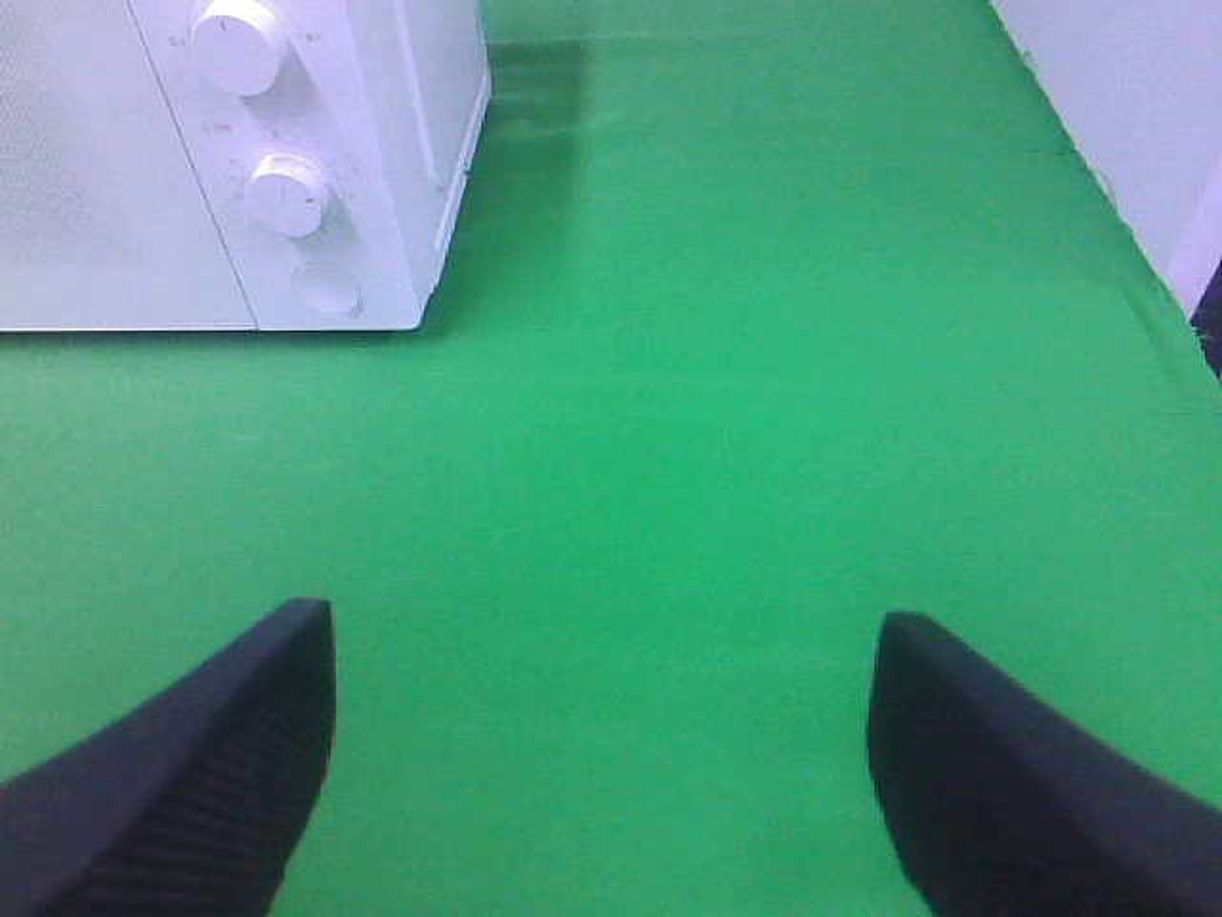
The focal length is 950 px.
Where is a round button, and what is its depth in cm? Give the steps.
Location: (325, 285)
Endpoints: (294, 289), (359, 289)
Apparent size = 359 - 294 = 65 px
Physical size ≈ 3.5 cm
Depth = focal length × physical size / apparent size = 950 × 3.5 / 65 = 51.2 cm
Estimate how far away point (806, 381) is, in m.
0.511
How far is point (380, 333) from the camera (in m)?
0.556
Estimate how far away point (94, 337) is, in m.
0.565
